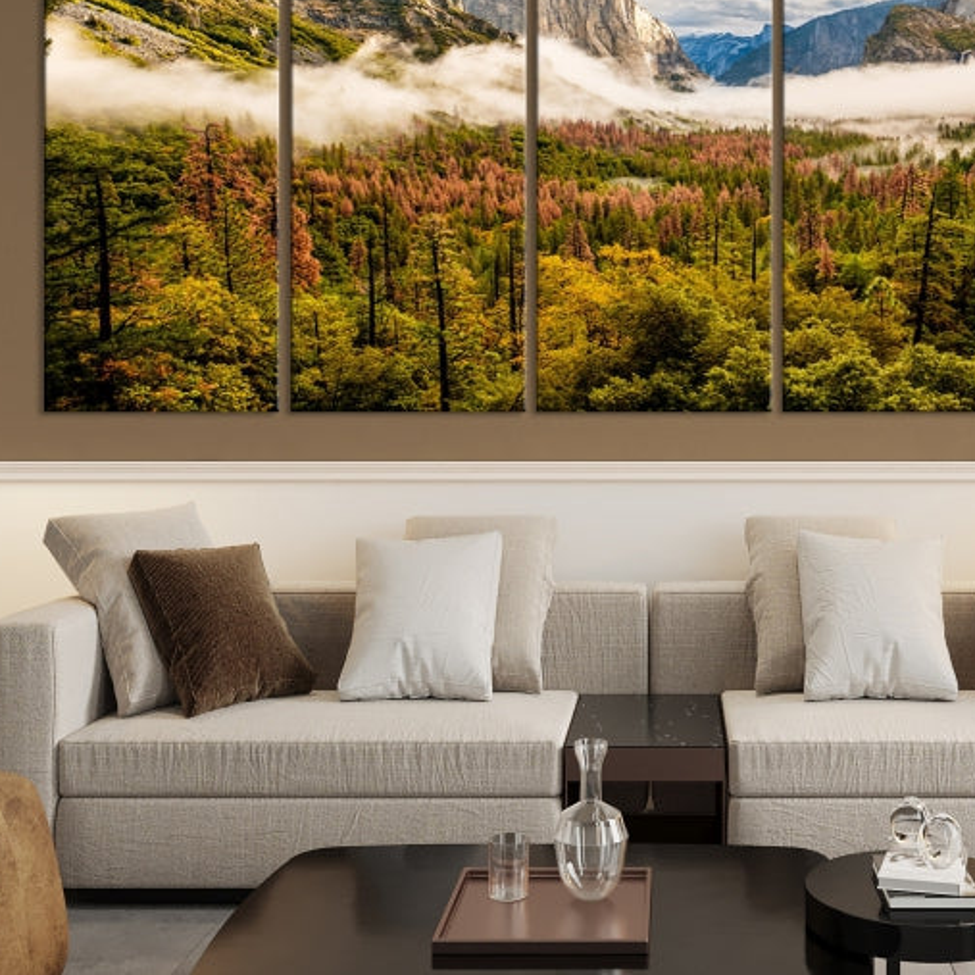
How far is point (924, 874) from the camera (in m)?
2.69
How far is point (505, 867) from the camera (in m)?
2.76
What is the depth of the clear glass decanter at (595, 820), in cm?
271.5
